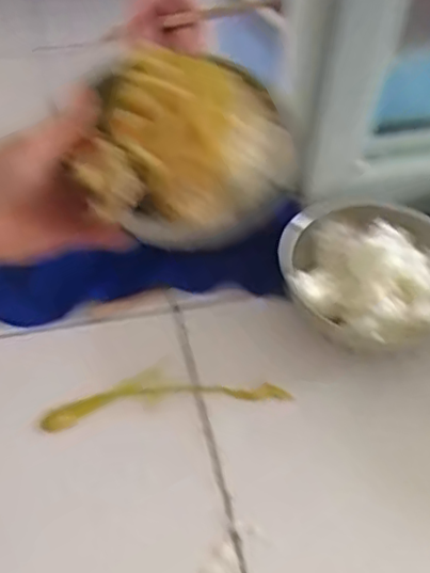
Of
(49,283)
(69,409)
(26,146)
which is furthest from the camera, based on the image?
(49,283)

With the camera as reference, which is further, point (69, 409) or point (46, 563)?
point (69, 409)

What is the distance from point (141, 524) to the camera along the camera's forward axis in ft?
1.577

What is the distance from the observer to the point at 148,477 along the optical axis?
50.2 cm

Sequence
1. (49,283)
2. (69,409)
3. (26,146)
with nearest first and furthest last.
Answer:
1. (26,146)
2. (69,409)
3. (49,283)

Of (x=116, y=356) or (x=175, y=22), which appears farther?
(x=175, y=22)

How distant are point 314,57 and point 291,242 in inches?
5.83

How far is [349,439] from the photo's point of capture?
54.1 centimetres

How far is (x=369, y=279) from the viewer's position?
56.6cm

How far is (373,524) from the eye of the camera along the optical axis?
0.503 meters

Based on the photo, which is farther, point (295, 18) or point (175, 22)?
point (175, 22)

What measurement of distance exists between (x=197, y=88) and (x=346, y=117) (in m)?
0.175

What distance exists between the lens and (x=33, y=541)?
18.90 inches

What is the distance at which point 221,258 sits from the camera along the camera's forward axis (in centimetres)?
63.5

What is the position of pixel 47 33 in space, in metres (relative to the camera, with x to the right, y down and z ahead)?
(-0.241, -0.364, 0.968)

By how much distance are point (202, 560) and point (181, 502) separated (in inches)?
1.64

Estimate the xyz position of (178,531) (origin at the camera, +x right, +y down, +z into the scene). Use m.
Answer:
(-0.025, 0.165, 0.479)

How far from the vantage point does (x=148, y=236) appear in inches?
16.66

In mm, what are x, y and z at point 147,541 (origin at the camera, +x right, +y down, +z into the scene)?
(-45, 169, 474)

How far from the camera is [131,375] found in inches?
22.05

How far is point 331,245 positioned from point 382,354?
0.134 meters

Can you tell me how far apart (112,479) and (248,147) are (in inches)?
9.91

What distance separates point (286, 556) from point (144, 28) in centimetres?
48.8
